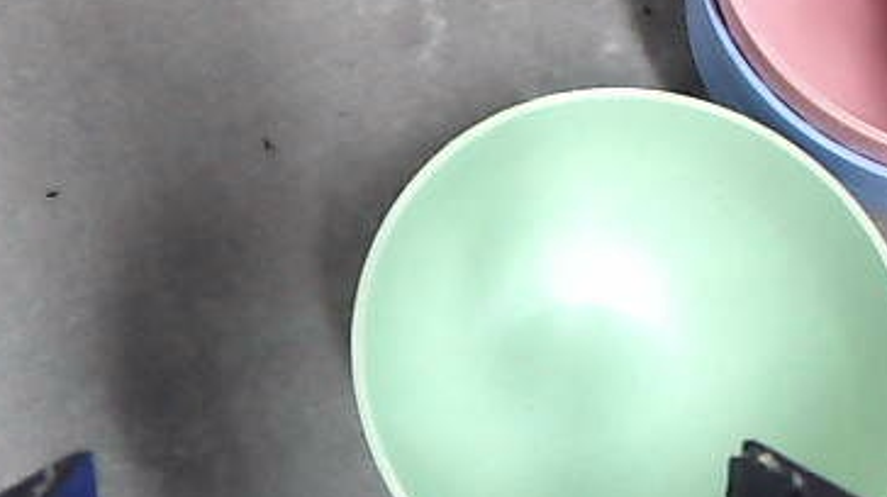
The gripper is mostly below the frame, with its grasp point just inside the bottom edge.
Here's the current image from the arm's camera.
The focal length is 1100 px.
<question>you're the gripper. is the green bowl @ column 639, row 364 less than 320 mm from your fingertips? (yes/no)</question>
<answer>yes</answer>
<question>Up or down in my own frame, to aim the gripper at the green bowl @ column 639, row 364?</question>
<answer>down</answer>
